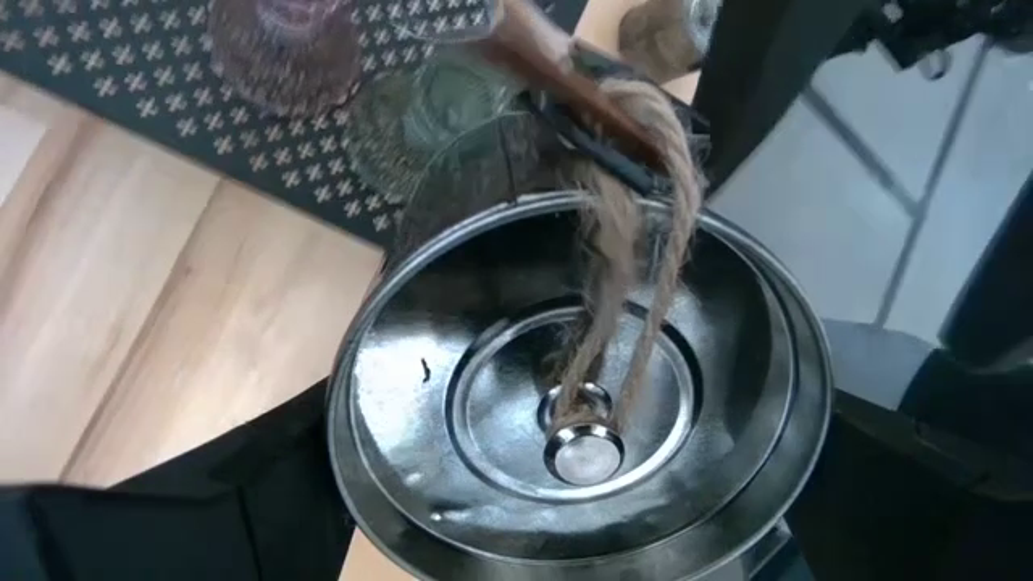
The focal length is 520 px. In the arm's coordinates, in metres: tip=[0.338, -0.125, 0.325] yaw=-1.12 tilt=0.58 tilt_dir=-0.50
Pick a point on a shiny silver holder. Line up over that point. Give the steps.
Shiny silver holder: at (564, 402)
Going straight down, the gripper lands at: (569, 386)
Error right in the image ~ -0.014 m
Error up in the image ~ 0.002 m
Image right, in the arm's axes = (cos(yaw), sin(yaw)) = (cos(-1.12), sin(-1.12)) = (0.436, -0.900)
Image up, in the arm's axes = (-sin(yaw), cos(yaw)) = (0.900, 0.436)
Move = error right * image right + error up * image up = -0.014 * (0.436, -0.900) + 0.002 * (0.900, 0.436) = (-0.004, 0.013) m
New position = tip + move = (0.338, -0.125) + (-0.004, 0.013) = (0.334, -0.112) m
Length of the move = sqrt((-0.004)**2 + 0.013**2) = 0.014 m
Lined up to begin with (within 0.02 m)? 0.014 < 0.02, so yes
